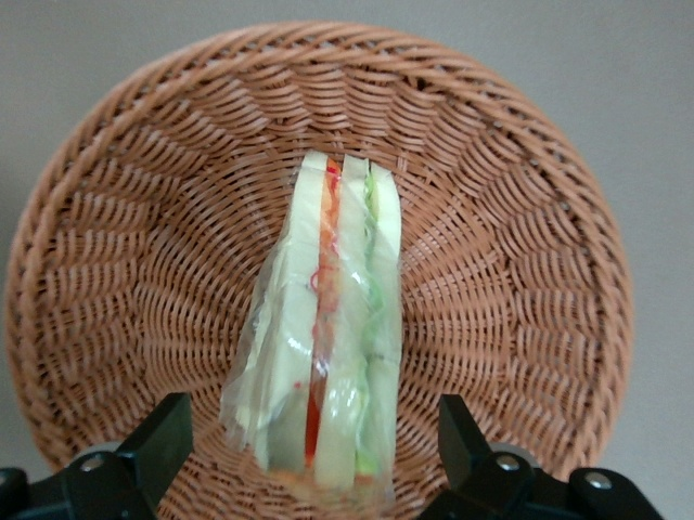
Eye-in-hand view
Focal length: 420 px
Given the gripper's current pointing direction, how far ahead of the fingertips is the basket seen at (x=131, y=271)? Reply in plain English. In the gripper's forward direction, the gap from the tips to the basket seen at (x=131, y=271) measures 7.8 cm.
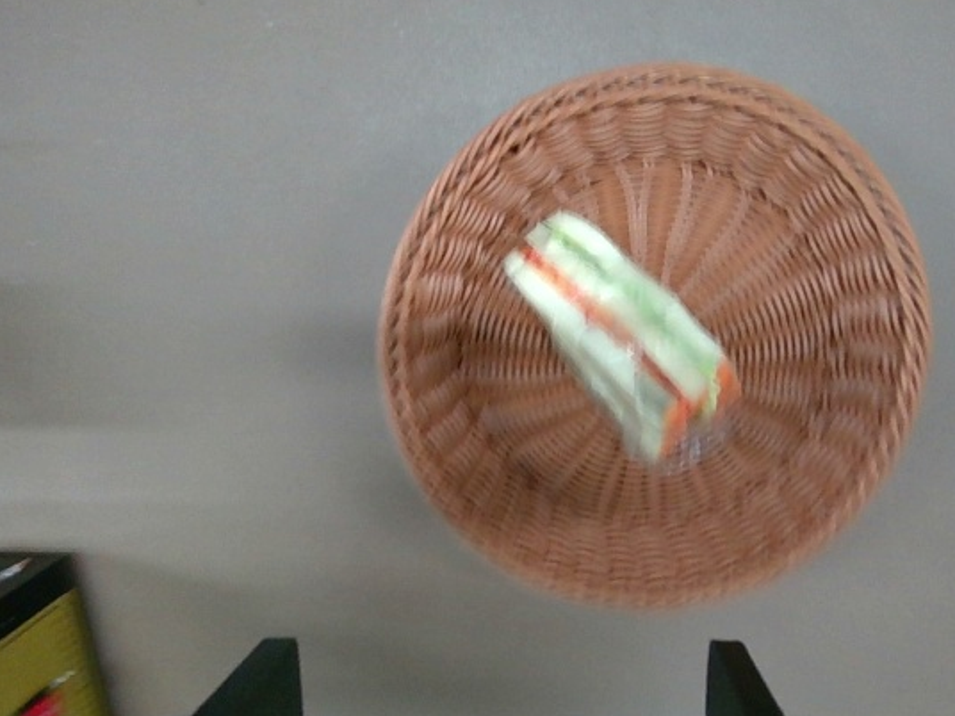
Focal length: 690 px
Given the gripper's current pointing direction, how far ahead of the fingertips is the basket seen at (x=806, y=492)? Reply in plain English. In the gripper's forward direction, the gap from the tips to the basket seen at (x=806, y=492) measures 24.5 cm.
